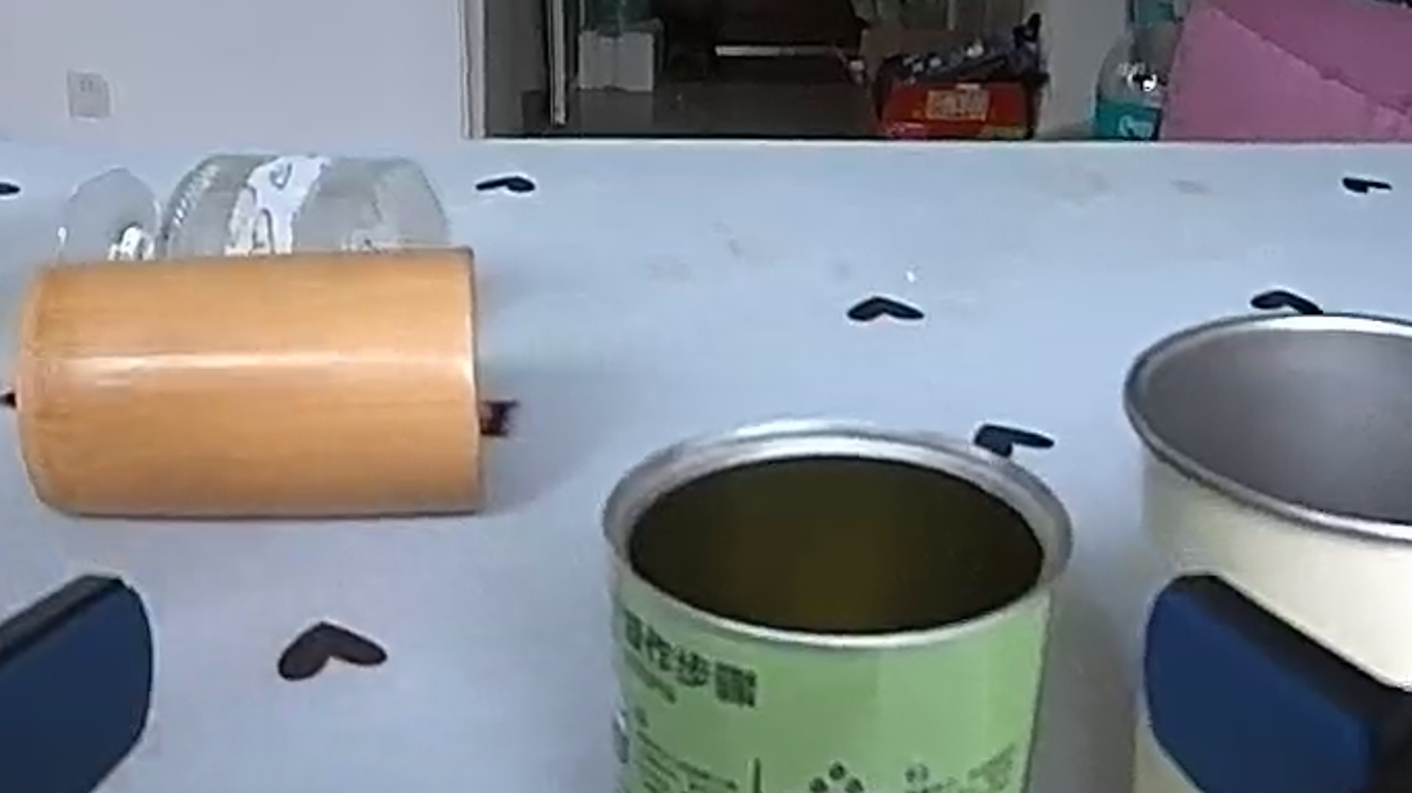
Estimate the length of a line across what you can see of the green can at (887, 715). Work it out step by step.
Actual size ≈ 6.6 cm
Endpoints: (615, 715), (1038, 715)
Size in the image = 1038 - 615 = 423 px
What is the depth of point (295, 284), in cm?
39.8
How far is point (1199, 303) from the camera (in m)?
0.57
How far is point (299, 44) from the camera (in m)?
2.79
